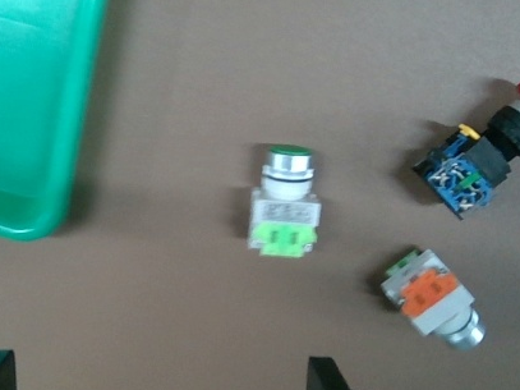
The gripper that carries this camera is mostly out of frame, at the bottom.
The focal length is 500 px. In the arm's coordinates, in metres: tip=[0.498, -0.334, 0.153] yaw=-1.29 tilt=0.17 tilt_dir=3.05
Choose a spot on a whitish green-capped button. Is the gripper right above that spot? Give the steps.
Whitish green-capped button: at (284, 211)
Spot straight below the gripper: (192, 232)
Error right in the image ~ 0.055 m
Error up in the image ~ 0.022 m
Image right, in the arm's axes = (cos(yaw), sin(yaw)) = (cos(-1.29), sin(-1.29)) = (0.277, -0.961)
Image up, in the arm's axes = (-sin(yaw), cos(yaw)) = (0.961, 0.277)
Move = error right * image right + error up * image up = 0.055 * (0.277, -0.961) + 0.022 * (0.961, 0.277) = (0.036, -0.047) m
Target = tip + move = (0.498, -0.334) + (0.036, -0.047) = (0.534, -0.381) m
Length of the move = sqrt(0.036**2 + (-0.047)**2) = 0.059 m
Lined up (within 0.02 m)? 0.059 >= 0.02, so no
